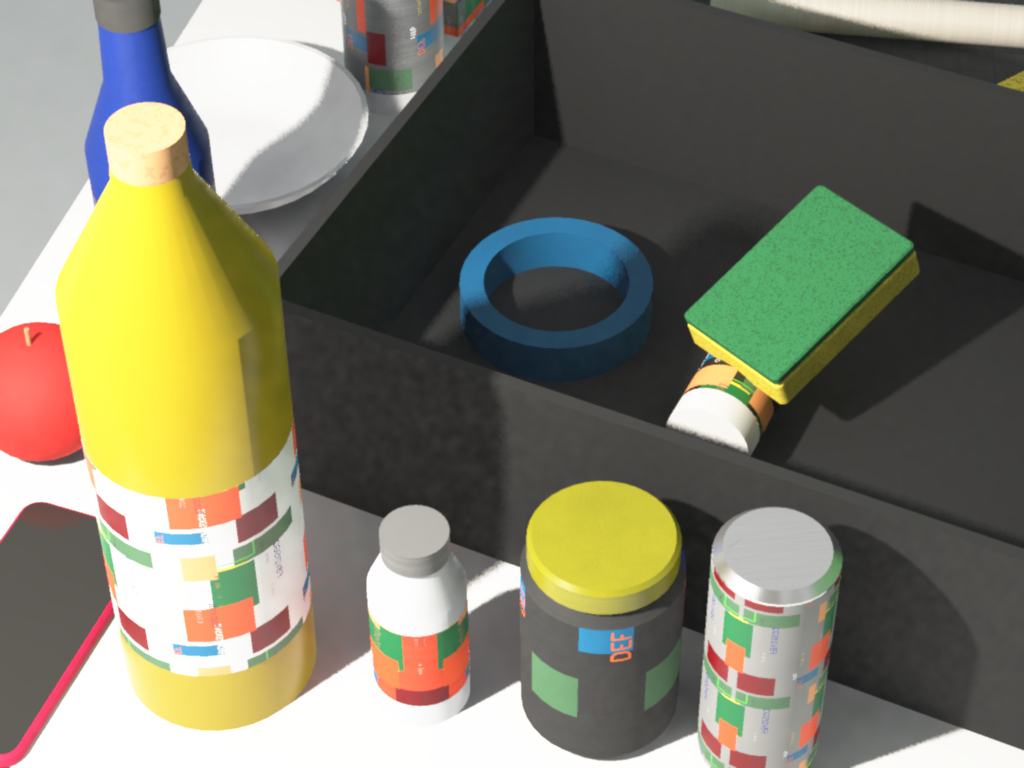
camera range to the jar near column 601, row 618: 100 cm
estimated depth of the bottle near column 418, row 619: 103 cm
camera-nearest of the can near column 767, row 639 and the surface at column 280, row 248: the can near column 767, row 639
sensor-to-surface at column 635, row 271 distance: 126 cm
3D distance between the bottle near column 418, row 619 and the can near column 767, row 639: 15 cm
the surface at column 712, row 8 farther than the surface at column 955, row 643 by: 22 cm
distance from the surface at column 940, row 283 to the jar near column 601, row 618: 37 cm
